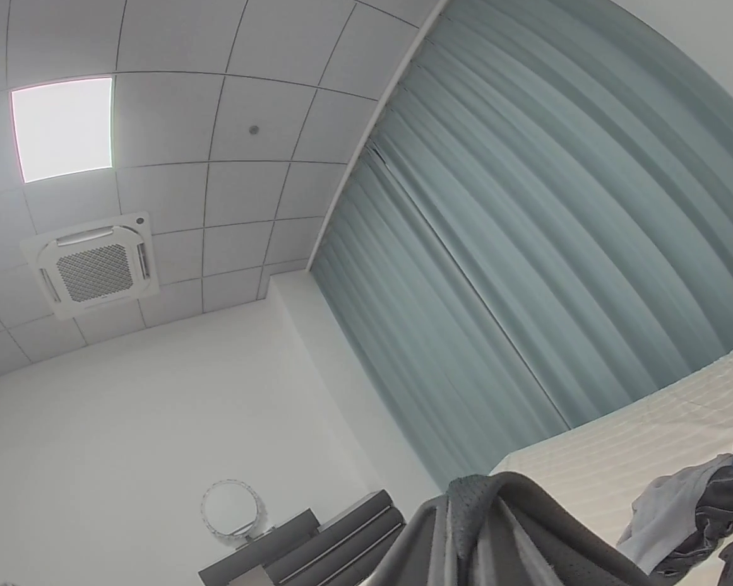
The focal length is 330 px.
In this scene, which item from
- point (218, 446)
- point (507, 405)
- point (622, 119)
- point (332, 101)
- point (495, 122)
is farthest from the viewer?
point (218, 446)

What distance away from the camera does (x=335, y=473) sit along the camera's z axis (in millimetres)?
2847

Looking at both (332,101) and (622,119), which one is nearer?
(622,119)

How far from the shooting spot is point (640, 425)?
2.632 ft

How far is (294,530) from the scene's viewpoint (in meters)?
2.183

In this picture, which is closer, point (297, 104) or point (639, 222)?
point (639, 222)

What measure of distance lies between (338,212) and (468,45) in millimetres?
1806

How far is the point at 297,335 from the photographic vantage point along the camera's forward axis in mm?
3275

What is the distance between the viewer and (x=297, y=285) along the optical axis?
358.8 cm

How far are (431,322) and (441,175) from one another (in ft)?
3.424

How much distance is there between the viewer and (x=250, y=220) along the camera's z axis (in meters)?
2.774

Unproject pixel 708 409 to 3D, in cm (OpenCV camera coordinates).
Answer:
(92.6, 30.9, 54.4)

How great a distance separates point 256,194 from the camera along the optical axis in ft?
8.490

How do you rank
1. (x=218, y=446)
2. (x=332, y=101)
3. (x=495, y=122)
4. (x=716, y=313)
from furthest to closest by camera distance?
(x=218, y=446) > (x=332, y=101) > (x=495, y=122) > (x=716, y=313)

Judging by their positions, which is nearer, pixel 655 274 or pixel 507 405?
pixel 655 274

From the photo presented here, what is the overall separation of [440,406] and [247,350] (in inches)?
80.79

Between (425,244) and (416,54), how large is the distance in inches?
54.06

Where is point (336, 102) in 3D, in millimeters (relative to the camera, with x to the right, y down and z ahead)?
(-264, -1337, 2209)

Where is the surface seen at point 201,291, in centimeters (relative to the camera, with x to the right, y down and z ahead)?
(-160.9, -3.5, 315.4)

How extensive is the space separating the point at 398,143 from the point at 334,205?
0.936m

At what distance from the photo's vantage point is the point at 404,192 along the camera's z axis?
236.5 centimetres

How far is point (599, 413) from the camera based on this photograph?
55.56 inches

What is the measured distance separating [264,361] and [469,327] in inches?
86.17
